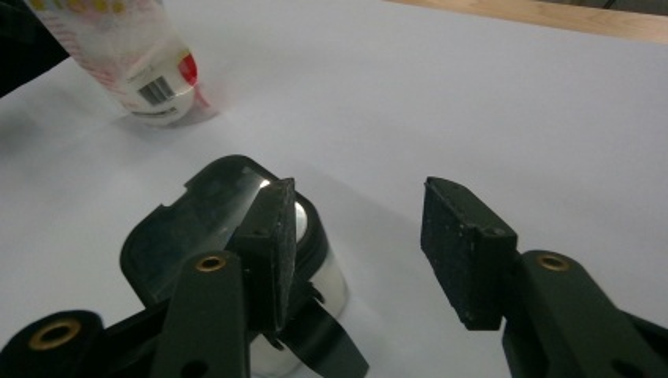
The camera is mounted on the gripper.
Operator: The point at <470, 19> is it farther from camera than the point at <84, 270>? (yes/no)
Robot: Yes
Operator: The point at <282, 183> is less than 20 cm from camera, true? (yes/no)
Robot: Yes
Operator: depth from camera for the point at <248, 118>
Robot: 32.2 cm
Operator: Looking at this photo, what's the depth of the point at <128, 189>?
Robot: 29.8 cm
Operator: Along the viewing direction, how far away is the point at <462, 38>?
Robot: 32.3 cm
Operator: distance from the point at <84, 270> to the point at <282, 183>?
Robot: 23.8 cm
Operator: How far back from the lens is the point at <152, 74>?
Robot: 28.6 cm
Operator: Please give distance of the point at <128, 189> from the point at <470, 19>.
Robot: 36.0 cm
